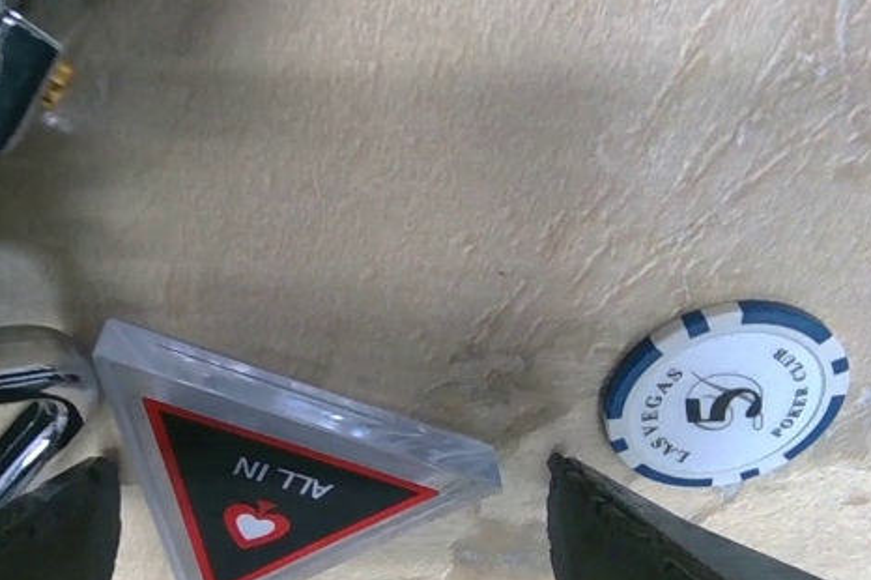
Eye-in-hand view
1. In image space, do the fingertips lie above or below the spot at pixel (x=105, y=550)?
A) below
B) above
B
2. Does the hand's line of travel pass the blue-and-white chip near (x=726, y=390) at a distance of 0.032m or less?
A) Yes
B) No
B
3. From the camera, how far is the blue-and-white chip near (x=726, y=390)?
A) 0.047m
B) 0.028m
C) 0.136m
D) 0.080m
C
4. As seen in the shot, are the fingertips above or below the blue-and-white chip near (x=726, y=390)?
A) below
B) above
A
